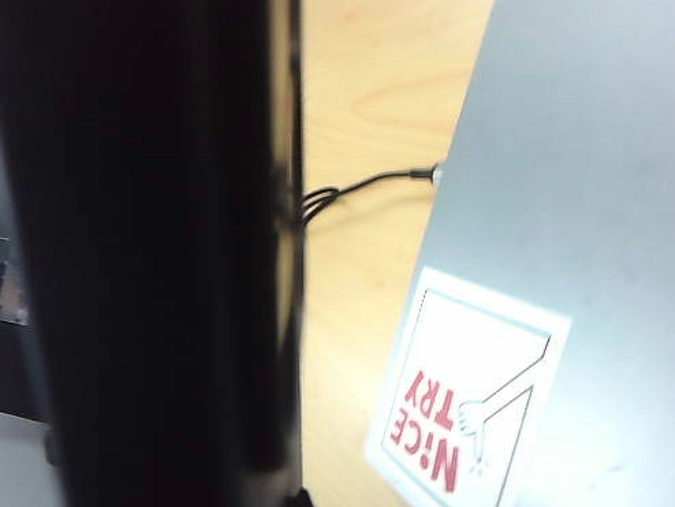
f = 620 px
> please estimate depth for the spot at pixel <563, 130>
About 226 millimeters
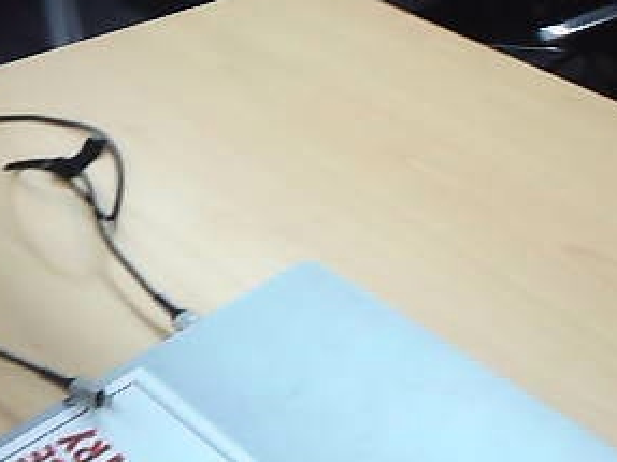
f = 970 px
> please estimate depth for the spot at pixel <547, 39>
About 2076 millimeters
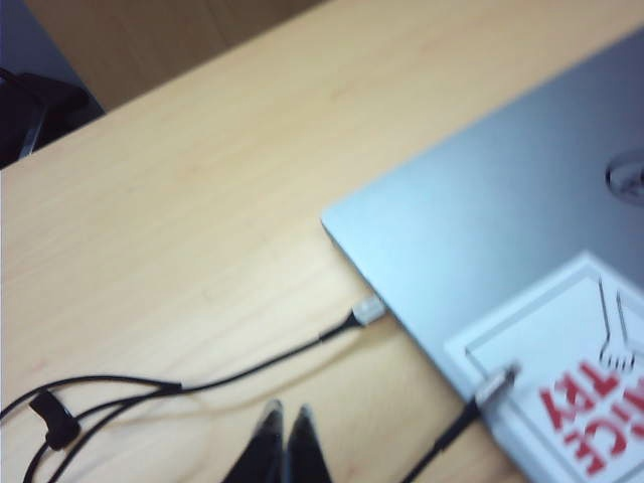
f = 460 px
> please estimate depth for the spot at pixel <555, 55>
About 395 millimeters
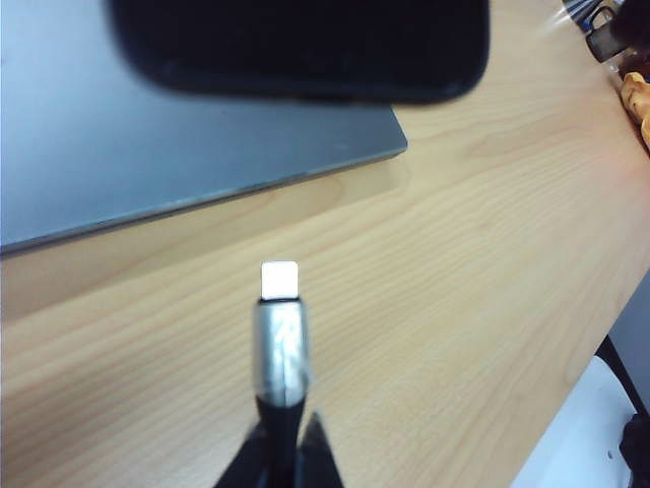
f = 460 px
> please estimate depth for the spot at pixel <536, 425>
About 298 millimeters
